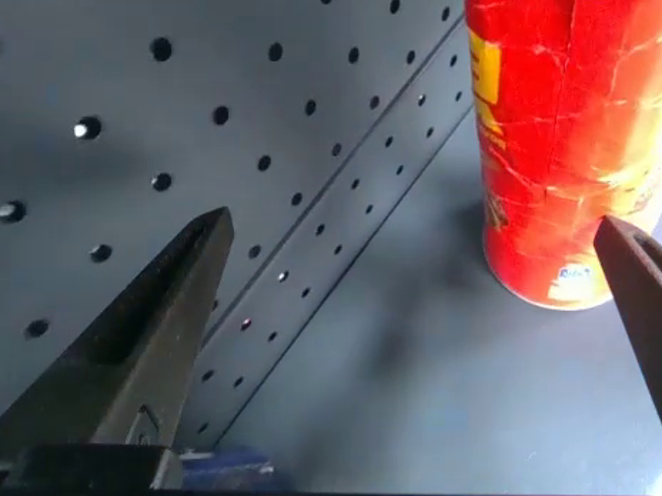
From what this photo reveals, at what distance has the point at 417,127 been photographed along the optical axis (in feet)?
0.716

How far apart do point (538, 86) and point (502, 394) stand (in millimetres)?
130

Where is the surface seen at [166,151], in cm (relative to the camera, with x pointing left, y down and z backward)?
(4.2, -2.5, -12.7)

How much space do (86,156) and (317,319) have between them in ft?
0.436

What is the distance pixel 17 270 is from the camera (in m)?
0.114

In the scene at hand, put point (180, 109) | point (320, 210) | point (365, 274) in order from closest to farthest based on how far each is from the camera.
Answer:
1. point (180, 109)
2. point (320, 210)
3. point (365, 274)

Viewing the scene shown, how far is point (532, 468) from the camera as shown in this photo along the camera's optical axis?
17.4 centimetres

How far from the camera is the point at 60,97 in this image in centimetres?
10.3

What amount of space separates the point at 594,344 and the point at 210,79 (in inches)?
6.77

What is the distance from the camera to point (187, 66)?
0.120 m

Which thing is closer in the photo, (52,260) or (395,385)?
(52,260)

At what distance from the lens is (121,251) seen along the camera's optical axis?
0.131 metres

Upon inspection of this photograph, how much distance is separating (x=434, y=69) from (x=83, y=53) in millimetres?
148

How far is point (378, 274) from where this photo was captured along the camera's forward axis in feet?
0.735

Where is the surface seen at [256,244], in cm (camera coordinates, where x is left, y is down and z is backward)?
(2.6, -0.1, -16.9)

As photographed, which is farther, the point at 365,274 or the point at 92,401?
the point at 365,274

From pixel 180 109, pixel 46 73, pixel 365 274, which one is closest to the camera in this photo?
pixel 46 73

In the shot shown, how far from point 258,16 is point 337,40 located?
0.034 meters

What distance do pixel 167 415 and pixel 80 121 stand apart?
6.6 cm

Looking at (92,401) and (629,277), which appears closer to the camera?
(92,401)

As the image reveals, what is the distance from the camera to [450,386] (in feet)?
0.641

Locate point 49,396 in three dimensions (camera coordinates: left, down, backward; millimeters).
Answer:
(43, 23, -76)

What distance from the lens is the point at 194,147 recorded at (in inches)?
5.23
